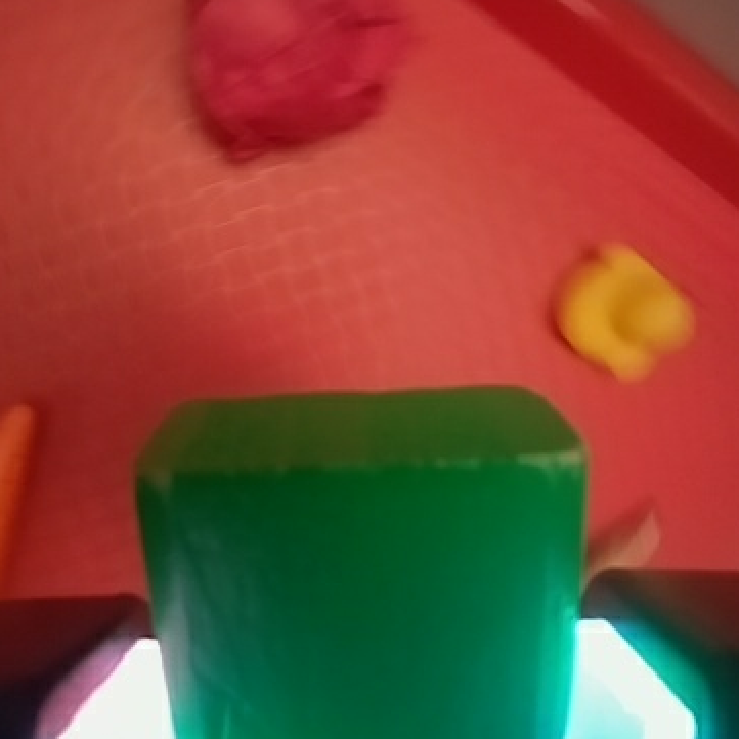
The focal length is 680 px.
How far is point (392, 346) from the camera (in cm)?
19.3
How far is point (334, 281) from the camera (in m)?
0.186
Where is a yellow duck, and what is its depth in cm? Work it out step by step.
Location: (623, 316)
Endpoints: (575, 269), (661, 355)
Size in pixels = √((661 - 575)² + (355 - 269)²) = 122 px
Real size ≈ 3.4 cm
Depth = focal length × real size / size in pixels = 680 × 3.4 / 122 = 19.0 cm
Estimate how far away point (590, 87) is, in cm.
18.7
